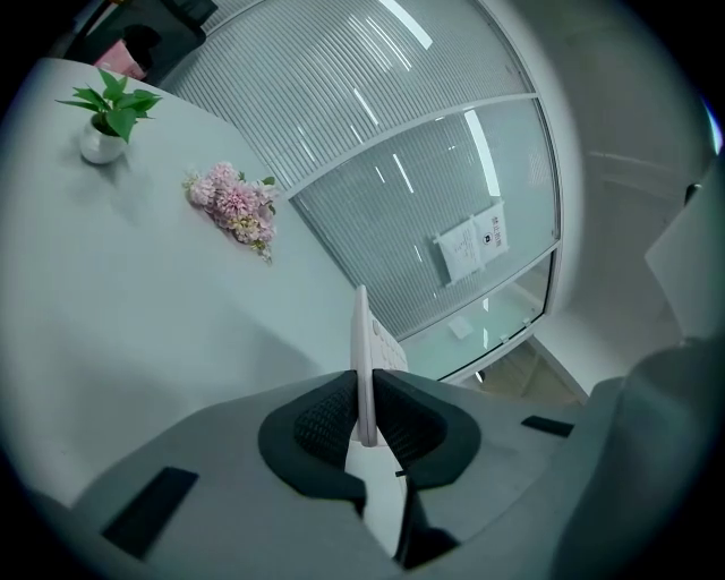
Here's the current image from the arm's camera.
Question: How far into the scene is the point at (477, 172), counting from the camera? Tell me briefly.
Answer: The depth of the point at (477, 172) is 0.711 m.

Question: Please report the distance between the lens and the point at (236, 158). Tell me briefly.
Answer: The range from the camera to the point at (236, 158) is 0.368 m.

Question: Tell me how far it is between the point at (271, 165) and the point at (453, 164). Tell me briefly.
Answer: The straight-line distance between the point at (271, 165) and the point at (453, 164) is 0.865 m.

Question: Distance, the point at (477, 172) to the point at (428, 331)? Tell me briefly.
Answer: Taking depth into account, the point at (477, 172) and the point at (428, 331) are 1.075 m apart.

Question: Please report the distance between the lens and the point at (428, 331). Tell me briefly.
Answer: In this image, the depth of the point at (428, 331) is roughly 1.212 m.

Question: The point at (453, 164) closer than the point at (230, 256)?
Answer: no

